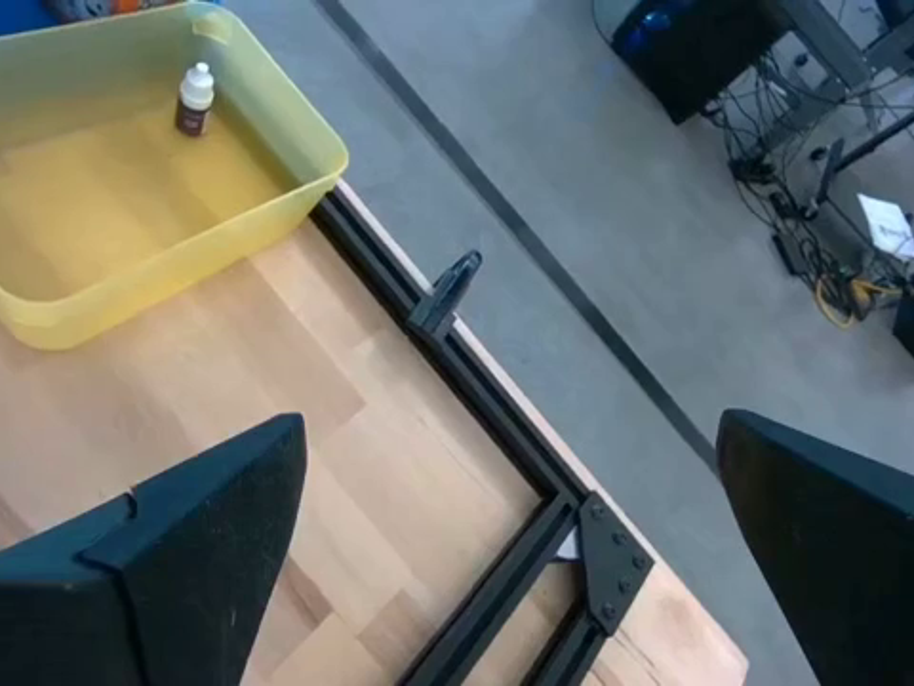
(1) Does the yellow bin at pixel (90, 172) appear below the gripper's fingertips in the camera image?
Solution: No.
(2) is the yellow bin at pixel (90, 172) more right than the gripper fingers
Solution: no
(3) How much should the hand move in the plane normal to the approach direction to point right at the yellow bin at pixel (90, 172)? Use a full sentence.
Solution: To center the yellow bin at pixel (90, 172) on the tool axis, the gripper moves 218 millimetres left and 24 millimetres up.
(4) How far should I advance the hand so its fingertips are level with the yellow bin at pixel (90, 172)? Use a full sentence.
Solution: Only counting the approach direction, the yellow bin at pixel (90, 172) is forward of the fingertip plane by 251 millimetres.
